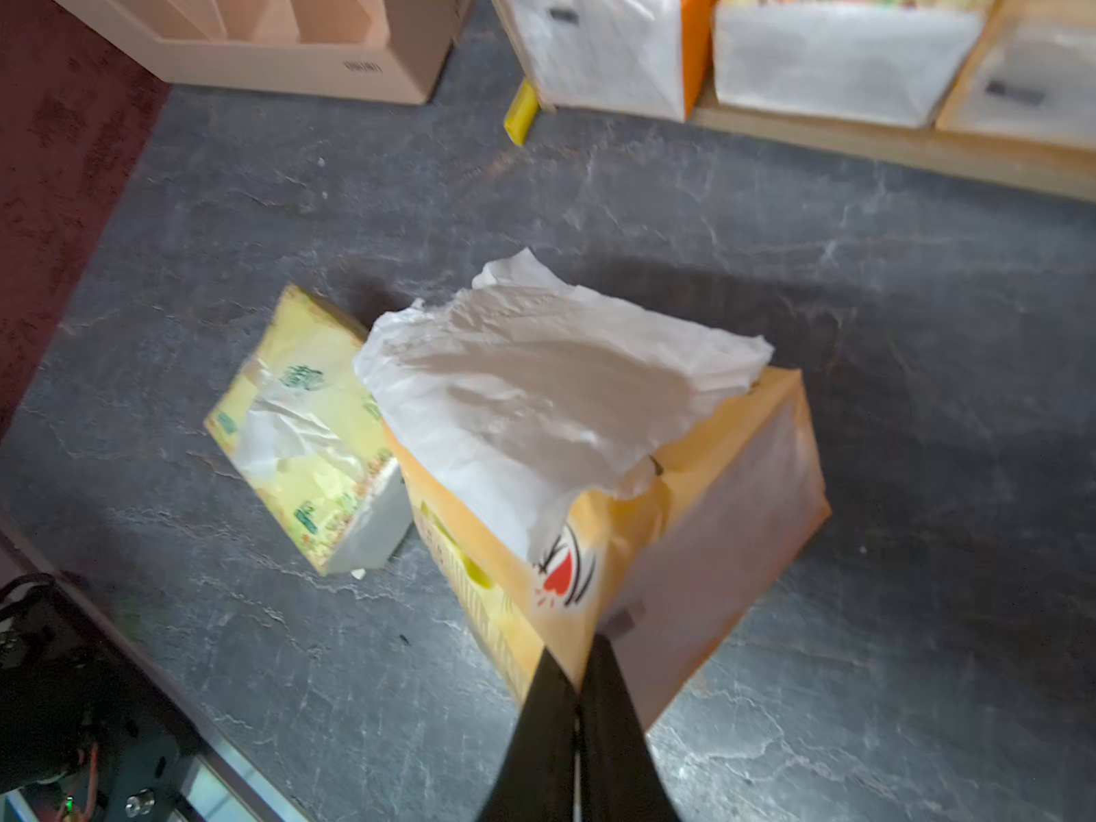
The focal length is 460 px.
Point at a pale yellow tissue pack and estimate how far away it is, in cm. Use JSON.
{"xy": [294, 423], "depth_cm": 21.9}
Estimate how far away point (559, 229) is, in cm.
26.8
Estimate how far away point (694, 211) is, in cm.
24.4
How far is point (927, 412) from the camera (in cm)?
19.3
